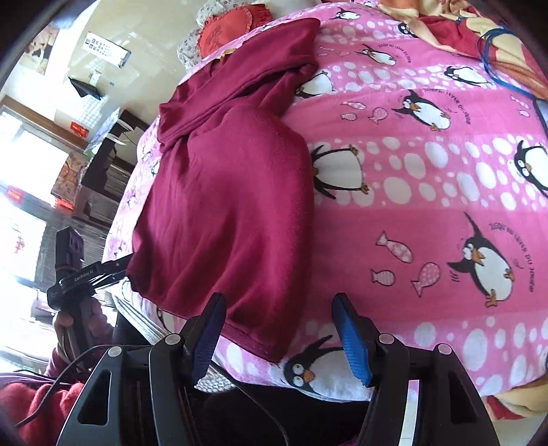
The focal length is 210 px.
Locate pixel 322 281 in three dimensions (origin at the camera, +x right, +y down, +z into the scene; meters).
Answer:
(0.029, 0.023, 0.127)

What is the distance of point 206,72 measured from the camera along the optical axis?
12.96 inches

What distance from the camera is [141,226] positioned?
1.044 ft

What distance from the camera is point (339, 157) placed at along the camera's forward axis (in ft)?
0.486

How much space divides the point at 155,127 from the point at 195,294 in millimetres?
583

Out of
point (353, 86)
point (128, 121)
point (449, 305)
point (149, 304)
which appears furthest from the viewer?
point (128, 121)

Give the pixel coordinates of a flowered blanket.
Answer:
[480,20]

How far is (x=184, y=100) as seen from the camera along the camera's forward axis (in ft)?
1.190

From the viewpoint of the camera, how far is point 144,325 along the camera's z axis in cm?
26.2

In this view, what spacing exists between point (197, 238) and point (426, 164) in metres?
0.217

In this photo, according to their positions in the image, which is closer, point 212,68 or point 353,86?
point 353,86

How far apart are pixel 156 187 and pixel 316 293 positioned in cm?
35.9

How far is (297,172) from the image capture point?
0.135 metres

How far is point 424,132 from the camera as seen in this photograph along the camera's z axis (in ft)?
0.401

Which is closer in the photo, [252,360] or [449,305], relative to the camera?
[449,305]

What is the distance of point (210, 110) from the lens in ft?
0.909

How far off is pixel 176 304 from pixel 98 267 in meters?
0.154

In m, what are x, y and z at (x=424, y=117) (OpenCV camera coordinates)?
(0.128, -0.108, 0.124)
